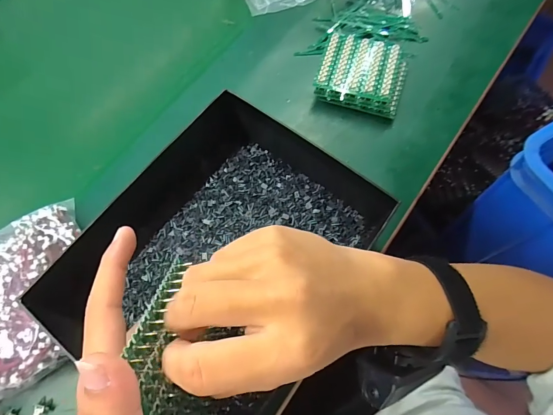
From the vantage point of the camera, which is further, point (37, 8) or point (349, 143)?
point (37, 8)

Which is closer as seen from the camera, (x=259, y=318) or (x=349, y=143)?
(x=259, y=318)

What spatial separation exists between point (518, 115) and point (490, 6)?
1.289 ft

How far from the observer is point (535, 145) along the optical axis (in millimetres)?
429

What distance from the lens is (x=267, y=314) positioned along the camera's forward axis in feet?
0.47

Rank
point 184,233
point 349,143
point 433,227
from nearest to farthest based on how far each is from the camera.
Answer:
point 184,233, point 349,143, point 433,227

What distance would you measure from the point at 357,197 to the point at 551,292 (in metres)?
0.16

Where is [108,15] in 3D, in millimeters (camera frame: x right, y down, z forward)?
(-305, -349, 629)

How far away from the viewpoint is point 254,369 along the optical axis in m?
0.13

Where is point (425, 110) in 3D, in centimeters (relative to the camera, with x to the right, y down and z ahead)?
(17.5, -11.4, 40.6)

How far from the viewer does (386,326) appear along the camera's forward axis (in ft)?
0.63

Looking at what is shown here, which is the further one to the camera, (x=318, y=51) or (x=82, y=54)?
(x=82, y=54)

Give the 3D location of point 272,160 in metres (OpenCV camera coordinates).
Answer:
(-0.004, -0.047, 0.347)

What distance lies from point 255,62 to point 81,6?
38.2cm

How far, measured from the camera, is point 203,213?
32.1 centimetres

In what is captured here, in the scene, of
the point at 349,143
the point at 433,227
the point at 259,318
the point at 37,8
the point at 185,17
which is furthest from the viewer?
the point at 433,227

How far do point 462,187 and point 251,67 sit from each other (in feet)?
1.78

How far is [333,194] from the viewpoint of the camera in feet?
1.09

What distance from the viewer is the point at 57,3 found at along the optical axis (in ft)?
1.91

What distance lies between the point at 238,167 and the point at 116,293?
18.7 centimetres

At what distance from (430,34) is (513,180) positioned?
0.22 metres

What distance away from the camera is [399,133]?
394 millimetres

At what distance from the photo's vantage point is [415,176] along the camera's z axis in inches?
14.67
